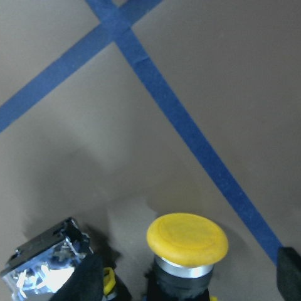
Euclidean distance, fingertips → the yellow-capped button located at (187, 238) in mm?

29

